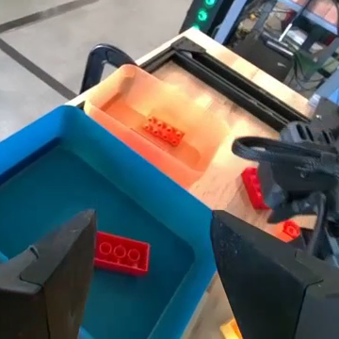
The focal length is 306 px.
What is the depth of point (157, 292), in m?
0.342
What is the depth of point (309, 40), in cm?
222.7
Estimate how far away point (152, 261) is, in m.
0.362
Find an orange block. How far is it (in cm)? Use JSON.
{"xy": [163, 132], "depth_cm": 48.6}
